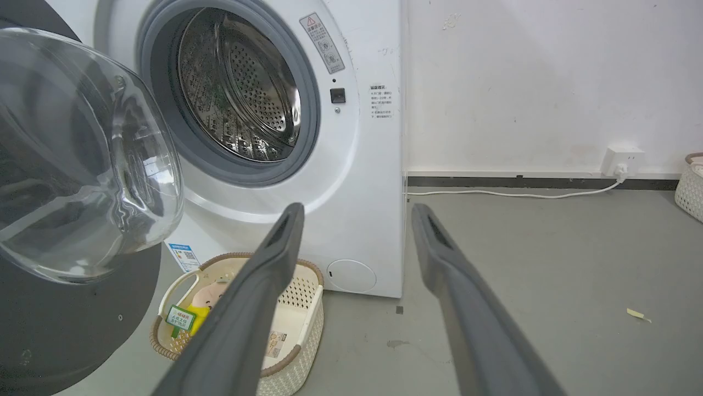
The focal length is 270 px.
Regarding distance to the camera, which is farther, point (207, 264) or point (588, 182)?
point (588, 182)

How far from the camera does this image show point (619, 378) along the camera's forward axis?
44.8cm

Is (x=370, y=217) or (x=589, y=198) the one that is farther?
(x=589, y=198)

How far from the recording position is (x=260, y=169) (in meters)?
0.551

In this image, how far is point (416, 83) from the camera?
846mm

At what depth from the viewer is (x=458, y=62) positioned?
2.590 ft

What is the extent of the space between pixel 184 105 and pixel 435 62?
0.683 meters

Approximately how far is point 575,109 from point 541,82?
140mm

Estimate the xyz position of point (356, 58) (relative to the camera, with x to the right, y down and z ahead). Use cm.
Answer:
(1.1, -18.2, 35.7)

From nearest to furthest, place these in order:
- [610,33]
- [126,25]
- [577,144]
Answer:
[126,25] → [610,33] → [577,144]

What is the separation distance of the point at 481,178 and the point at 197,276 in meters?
0.922

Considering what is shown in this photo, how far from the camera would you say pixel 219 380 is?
0.171ft

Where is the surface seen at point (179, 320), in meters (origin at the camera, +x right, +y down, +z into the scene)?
(-0.319, 0.238, 0.501)

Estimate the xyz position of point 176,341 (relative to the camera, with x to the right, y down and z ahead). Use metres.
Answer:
(-0.328, 0.280, 0.502)

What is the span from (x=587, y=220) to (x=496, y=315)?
39.31 inches

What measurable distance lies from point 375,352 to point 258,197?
1.316ft

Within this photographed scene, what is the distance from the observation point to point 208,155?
1.836ft

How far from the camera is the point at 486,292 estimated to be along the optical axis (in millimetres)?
71

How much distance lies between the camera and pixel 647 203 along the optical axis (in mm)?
811

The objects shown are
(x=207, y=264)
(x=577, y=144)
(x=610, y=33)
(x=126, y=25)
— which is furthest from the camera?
(x=577, y=144)

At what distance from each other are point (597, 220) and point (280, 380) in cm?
95.7

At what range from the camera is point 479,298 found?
69mm

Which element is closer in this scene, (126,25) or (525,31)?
(126,25)
